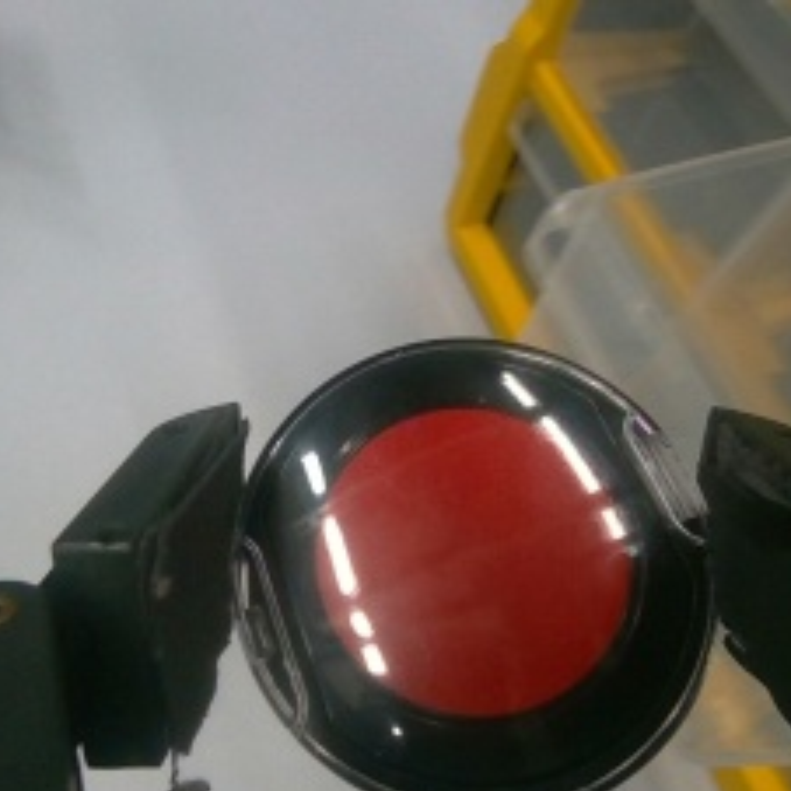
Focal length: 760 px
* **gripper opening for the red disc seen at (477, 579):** 34 mm.
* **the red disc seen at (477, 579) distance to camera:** 81 mm.
